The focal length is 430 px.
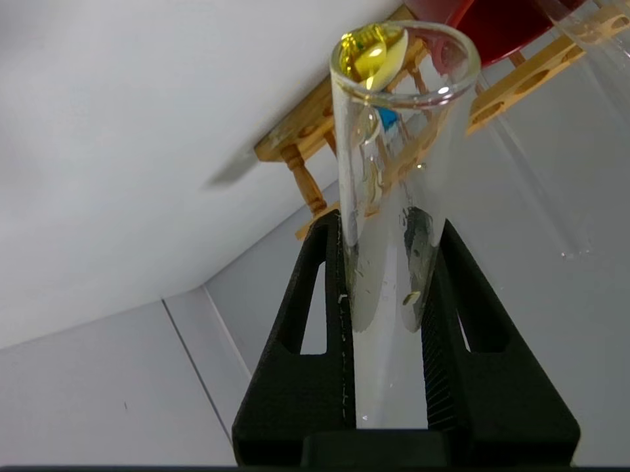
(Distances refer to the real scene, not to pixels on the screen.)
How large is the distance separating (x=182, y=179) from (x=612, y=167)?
0.395 metres

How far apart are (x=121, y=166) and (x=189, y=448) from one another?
1.497ft

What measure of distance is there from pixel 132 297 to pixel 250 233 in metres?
0.180

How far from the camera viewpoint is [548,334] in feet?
1.450

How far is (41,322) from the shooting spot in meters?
0.499

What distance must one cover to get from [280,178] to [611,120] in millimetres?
330

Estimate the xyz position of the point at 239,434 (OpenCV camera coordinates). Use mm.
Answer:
(-18, 48, 104)

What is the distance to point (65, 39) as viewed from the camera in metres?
0.180

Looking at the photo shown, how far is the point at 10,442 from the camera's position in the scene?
47.4cm

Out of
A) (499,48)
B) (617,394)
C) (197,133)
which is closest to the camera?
(499,48)

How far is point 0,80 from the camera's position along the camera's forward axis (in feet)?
0.598

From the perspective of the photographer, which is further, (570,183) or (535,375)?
(570,183)

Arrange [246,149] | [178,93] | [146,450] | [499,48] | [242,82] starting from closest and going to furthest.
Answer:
[499,48]
[178,93]
[242,82]
[246,149]
[146,450]

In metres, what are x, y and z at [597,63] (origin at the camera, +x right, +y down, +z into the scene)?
(0.269, -0.165, 0.389)

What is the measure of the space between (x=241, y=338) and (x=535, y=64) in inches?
23.69

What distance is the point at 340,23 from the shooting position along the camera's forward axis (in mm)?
258

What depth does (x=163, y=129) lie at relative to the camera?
27.2 cm

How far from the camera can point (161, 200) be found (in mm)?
363

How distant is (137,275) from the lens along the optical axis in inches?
20.27

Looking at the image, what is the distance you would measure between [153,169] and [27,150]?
0.291 feet

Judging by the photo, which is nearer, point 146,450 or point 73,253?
point 73,253

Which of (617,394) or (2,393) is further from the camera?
(2,393)

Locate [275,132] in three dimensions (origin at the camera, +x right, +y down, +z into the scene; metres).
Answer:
(-0.030, -0.081, 0.339)
